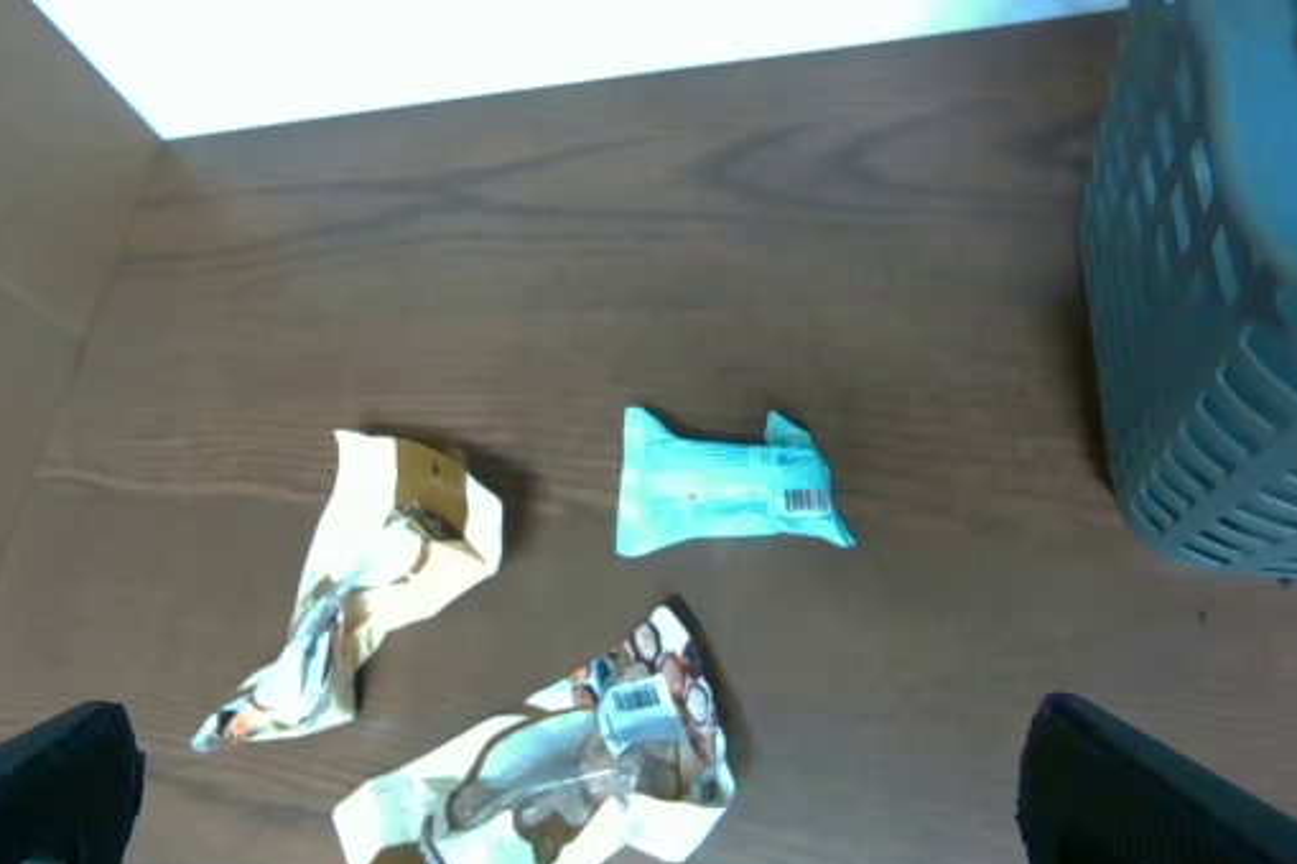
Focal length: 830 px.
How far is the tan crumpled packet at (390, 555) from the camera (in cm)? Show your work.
Actual span ≈ 18.2 cm
Edges: (307, 735), (440, 448)
Span in pixels = √((440 - 307)² + (735 - 448)²) = 316 px
Depth = focal length · actual span / span in pixels = 830 · 18.2 / 316 = 47.8 cm
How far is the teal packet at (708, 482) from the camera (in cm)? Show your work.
Actual span ≈ 11.3 cm
Edges: (620, 482), (831, 482)
Span in pixels = 831 - 620 = 211 px
Depth = focal length · actual span / span in pixels = 830 · 11.3 / 211 = 44.5 cm
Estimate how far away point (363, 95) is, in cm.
70.0
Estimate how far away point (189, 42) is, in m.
0.68
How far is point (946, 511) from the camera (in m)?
0.44
